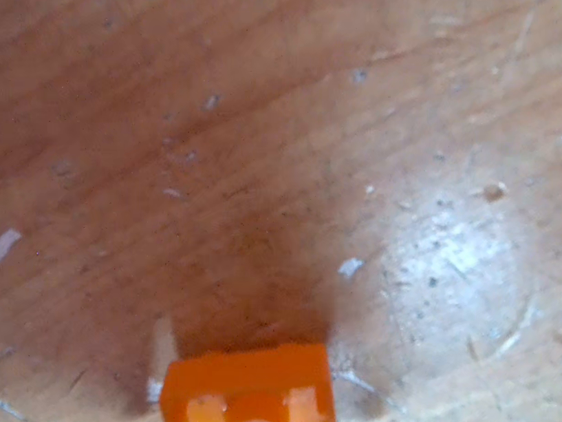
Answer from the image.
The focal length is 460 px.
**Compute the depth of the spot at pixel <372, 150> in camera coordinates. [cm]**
8.3 cm

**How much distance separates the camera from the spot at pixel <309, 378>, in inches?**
3.5 in

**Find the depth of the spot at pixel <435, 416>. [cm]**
10.6 cm

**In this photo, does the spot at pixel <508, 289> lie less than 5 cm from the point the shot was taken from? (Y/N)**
N

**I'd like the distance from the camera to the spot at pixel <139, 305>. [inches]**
3.7 in

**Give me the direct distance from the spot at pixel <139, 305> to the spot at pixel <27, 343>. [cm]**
2.6 cm

